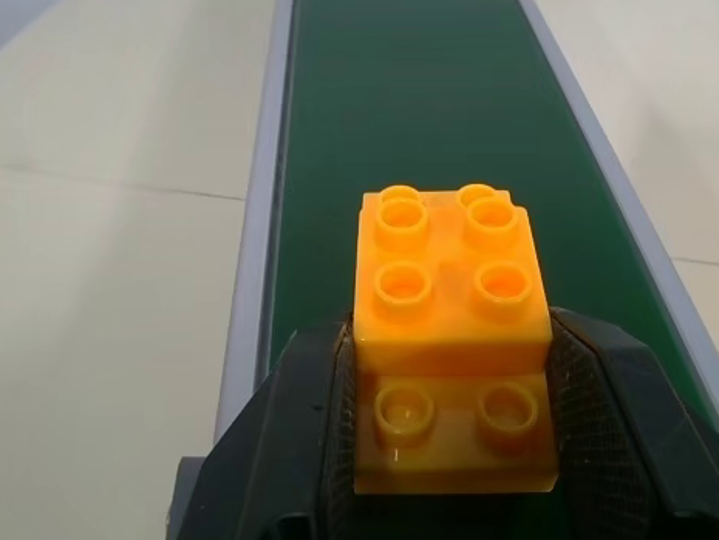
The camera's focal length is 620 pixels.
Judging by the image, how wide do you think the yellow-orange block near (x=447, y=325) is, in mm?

Close to 30 millimeters.

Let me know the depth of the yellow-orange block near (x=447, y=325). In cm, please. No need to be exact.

10 centimeters.

